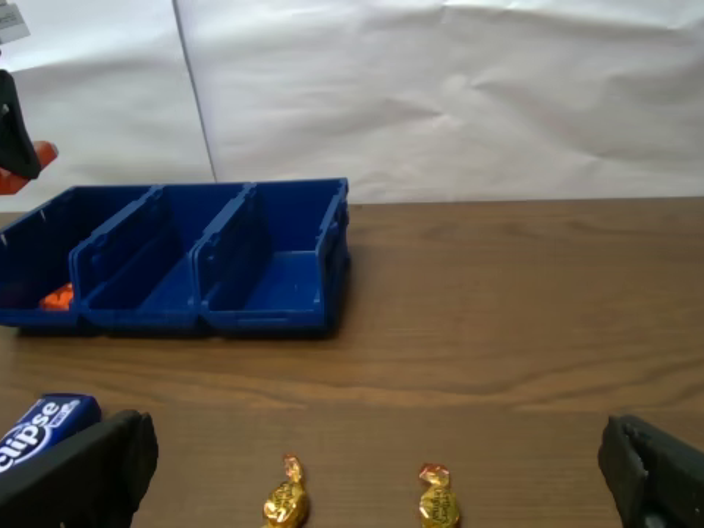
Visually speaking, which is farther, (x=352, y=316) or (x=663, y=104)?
(x=663, y=104)

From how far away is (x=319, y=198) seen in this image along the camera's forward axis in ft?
1.591

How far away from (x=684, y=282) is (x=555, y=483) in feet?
0.861

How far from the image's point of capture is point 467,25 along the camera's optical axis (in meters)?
0.491

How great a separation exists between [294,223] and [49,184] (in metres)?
0.393

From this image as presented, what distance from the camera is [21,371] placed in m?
0.393

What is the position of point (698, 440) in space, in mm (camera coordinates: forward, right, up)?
(274, 210, -107)

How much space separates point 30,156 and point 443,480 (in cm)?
37.5

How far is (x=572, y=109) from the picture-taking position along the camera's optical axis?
52.0 cm

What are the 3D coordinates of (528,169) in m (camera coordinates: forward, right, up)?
(0.561, 0.211, 0.113)

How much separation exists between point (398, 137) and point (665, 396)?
382 mm

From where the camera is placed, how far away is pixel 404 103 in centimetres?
54.1

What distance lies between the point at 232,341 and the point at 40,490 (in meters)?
0.339

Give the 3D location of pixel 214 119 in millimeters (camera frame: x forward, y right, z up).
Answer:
(583, -162, 172)

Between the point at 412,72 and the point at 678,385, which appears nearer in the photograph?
the point at 678,385

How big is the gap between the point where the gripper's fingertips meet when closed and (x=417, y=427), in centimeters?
22.3

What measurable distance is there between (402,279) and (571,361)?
17.3 centimetres

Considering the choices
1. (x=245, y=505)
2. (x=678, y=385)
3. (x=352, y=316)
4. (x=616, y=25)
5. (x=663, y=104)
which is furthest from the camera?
(x=663, y=104)

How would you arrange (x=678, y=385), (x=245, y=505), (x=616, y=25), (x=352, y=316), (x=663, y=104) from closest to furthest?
(x=245, y=505), (x=678, y=385), (x=352, y=316), (x=616, y=25), (x=663, y=104)

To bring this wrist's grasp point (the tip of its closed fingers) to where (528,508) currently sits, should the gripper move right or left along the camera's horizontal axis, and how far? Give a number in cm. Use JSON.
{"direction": "right", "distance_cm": 8.9}

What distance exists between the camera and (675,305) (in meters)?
0.385

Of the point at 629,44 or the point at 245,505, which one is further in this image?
the point at 629,44

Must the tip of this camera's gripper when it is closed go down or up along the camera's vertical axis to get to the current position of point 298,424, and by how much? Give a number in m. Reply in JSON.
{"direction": "down", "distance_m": 0.074}

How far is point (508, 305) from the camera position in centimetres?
41.0

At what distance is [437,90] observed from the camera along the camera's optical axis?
1.732ft

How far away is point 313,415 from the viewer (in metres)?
0.323

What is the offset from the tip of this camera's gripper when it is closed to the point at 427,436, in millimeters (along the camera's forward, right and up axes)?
(200, 41, -77)
